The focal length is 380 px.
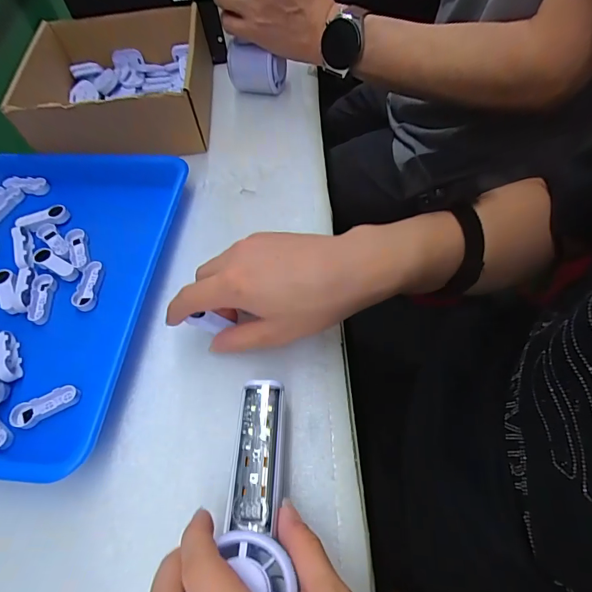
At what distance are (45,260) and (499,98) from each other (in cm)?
46.6

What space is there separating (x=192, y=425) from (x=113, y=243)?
0.219 m

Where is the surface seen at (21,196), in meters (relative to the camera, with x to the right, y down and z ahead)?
(-0.308, -0.107, 0.454)

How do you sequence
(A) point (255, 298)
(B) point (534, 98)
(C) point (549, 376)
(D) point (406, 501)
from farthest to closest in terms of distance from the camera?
1. (B) point (534, 98)
2. (D) point (406, 501)
3. (C) point (549, 376)
4. (A) point (255, 298)

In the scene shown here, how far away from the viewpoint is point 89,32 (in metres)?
0.548

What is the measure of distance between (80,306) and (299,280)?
22.1 centimetres

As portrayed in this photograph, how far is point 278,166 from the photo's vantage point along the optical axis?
17.72 inches

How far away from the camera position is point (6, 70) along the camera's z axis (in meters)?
1.050

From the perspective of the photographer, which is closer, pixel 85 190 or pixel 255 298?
pixel 255 298

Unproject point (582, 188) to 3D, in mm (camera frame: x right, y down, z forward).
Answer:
(212, -77, 288)

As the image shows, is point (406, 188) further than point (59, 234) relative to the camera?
No

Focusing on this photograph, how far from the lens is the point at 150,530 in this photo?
0.245 metres

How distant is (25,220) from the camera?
16.24 inches

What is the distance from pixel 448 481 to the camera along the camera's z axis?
33.7cm

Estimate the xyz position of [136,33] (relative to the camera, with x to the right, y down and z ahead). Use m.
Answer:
(-0.208, -0.338, 0.552)

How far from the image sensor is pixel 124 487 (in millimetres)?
265

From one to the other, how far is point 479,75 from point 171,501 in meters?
0.450

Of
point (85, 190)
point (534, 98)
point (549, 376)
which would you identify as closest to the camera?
point (549, 376)

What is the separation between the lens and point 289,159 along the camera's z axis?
456mm

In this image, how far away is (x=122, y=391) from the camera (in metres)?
0.313

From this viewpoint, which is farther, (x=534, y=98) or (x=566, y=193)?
(x=534, y=98)

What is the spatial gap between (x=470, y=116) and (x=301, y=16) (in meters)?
0.224

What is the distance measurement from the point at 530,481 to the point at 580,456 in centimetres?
5.3
